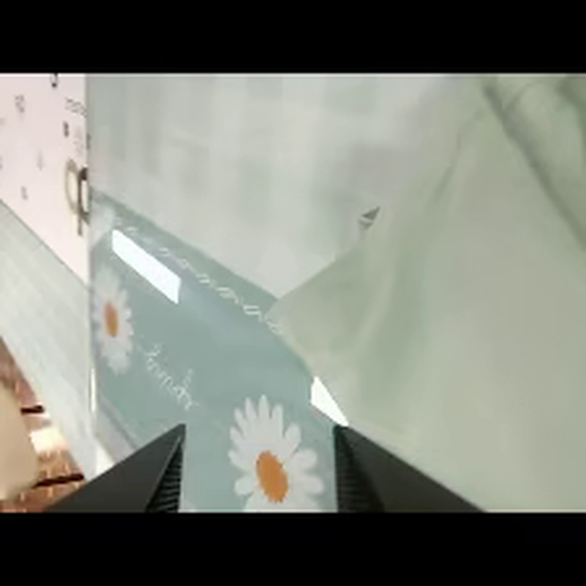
dist pixel (121,474) to pixel (529,187) (millimetres): 197
extra depth of pixel (315,393) over pixel (121,474) (millimetres): 240
pixel (166,213) distance to camera (millimetres): 533
farther object (pixel (215,412) | pixel (317,278)): pixel (215,412)
